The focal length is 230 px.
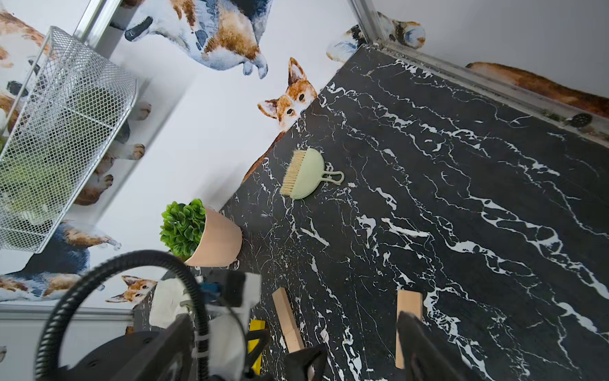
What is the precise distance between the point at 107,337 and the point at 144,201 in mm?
505

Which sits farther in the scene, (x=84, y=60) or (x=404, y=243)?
(x=84, y=60)

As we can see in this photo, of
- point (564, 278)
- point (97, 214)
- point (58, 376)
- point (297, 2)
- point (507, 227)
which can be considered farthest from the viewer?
point (97, 214)

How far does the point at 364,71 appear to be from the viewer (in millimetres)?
544

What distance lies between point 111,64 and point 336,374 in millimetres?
637

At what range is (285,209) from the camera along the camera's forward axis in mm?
542

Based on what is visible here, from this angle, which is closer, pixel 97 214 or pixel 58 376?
pixel 58 376

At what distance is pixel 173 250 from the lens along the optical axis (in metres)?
0.521

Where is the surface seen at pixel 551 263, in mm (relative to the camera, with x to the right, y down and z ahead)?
(274, 76, 263)

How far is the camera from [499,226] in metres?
0.300

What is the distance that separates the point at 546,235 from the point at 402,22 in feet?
1.465

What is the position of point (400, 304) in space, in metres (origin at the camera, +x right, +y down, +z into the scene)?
(0.133, 0.147, 0.321)

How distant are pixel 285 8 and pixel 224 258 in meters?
0.545

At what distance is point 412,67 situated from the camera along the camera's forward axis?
0.470 meters

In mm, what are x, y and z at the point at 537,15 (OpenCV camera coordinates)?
(284, -198, 292)

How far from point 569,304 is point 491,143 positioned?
197 mm

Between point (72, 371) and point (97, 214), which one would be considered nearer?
point (72, 371)

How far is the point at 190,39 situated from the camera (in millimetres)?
463

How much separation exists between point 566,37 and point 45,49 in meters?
0.730

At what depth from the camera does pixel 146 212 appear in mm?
649

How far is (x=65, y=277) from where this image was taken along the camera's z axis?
662mm

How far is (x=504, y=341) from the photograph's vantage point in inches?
10.32

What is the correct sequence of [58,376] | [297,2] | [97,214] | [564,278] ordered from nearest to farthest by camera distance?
[58,376]
[564,278]
[297,2]
[97,214]
